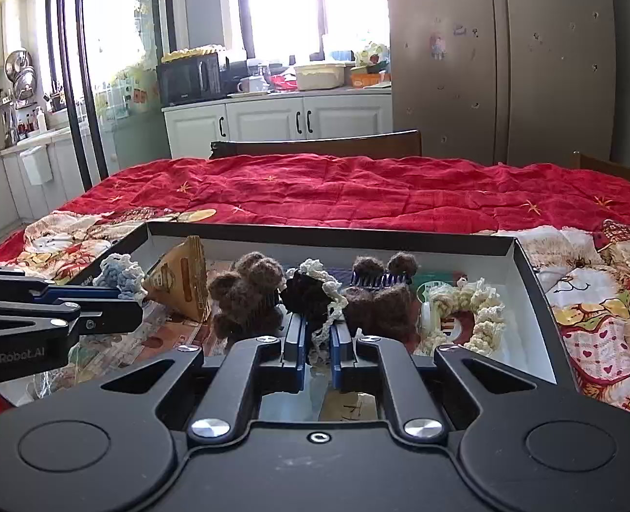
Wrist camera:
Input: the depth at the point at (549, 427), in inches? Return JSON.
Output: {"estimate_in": 2.0}
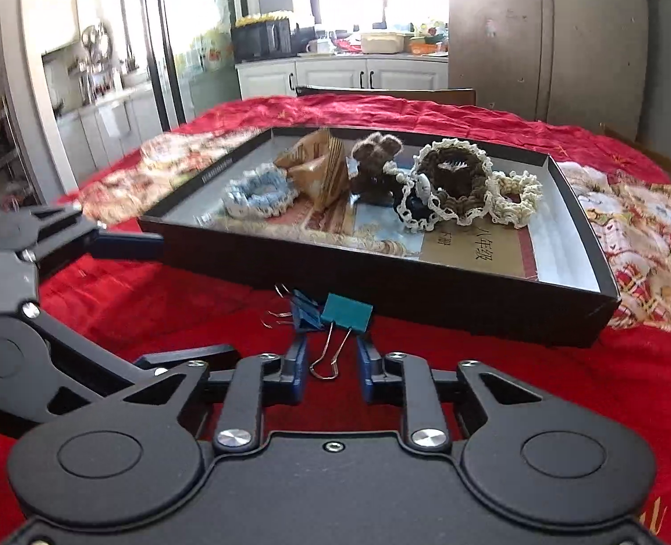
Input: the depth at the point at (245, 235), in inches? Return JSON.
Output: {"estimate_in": 7.3}
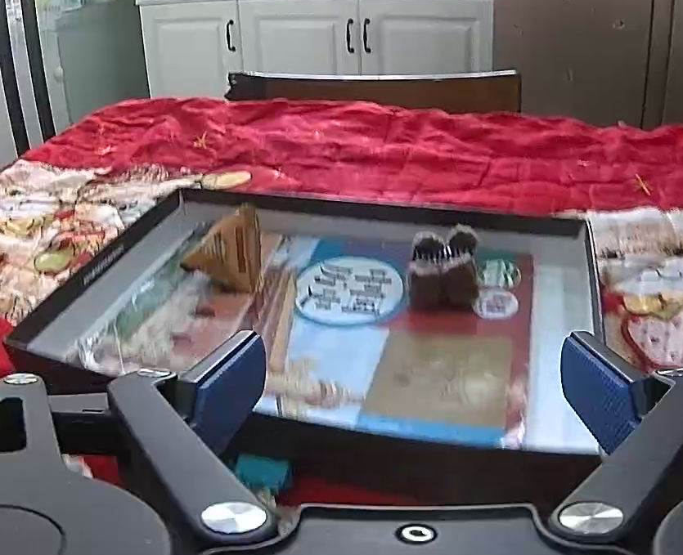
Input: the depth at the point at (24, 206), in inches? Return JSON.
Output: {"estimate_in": 22.1}
